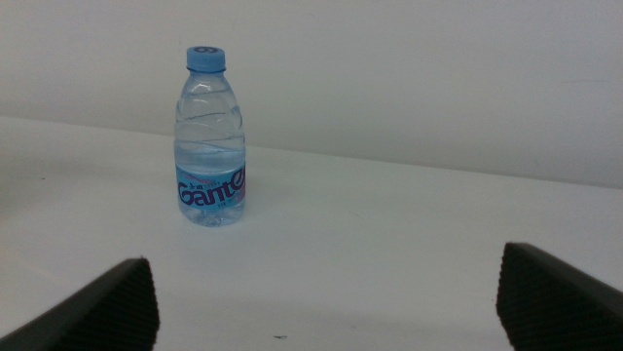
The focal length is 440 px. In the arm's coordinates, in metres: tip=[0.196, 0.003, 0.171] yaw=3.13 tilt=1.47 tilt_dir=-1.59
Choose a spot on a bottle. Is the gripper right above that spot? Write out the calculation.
Bottle: pixel (208, 117)
Going straight down, the gripper lands: below the image
Gap right in the image ≈ -0.091 m
Gap up in the image ≈ 0.270 m
Image right, in the arm's axes = (cos(yaw), sin(yaw)) = (cos(3.13), sin(3.13)) = (-1.000, 0.012)
Image up, in the arm's axes = (-sin(yaw), cos(yaw)) = (-0.012, -1.000)
Move = gap right · image right + gap up · image up = -0.091 · (-1.000, 0.012) + 0.270 · (-0.012, -1.000) = (0.088, -0.271) m
Target = tip + move = (0.196, 0.003) + (0.088, -0.271) = (0.284, -0.268) m
Length of the move = √(0.088² + (-0.271)²) = 0.285 m
Lined up (within 0.02 m)? 0.285 ≥ 0.02, so no
